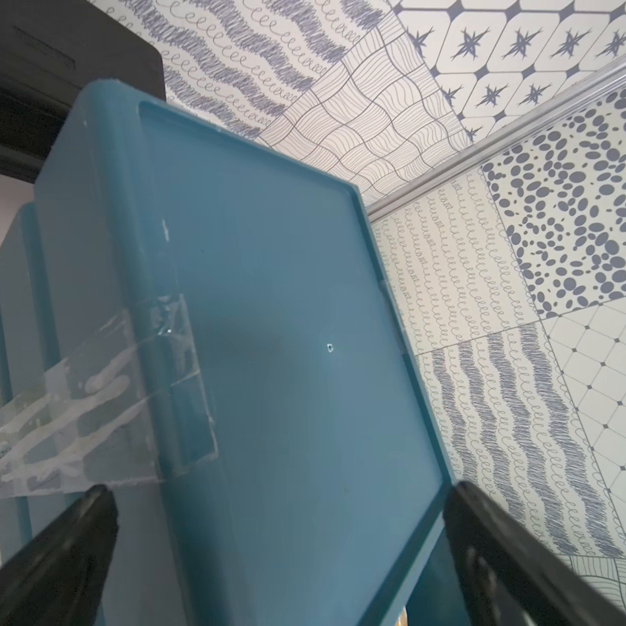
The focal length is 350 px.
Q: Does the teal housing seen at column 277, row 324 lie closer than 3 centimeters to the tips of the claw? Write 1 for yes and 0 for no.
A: 0
